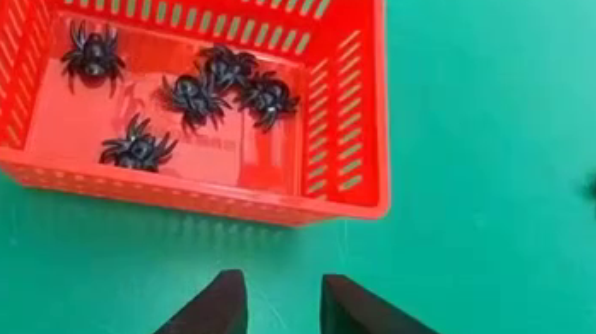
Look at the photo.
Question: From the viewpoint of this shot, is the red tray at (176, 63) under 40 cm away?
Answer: yes

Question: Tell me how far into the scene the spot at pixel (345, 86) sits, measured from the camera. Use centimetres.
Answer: 25.1 cm

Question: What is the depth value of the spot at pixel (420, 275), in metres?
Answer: 0.268 m

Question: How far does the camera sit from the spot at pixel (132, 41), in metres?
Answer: 0.258 m

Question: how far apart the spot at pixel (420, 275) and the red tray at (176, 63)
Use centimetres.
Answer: 15.4 cm

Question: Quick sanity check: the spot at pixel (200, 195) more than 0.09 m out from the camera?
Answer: yes

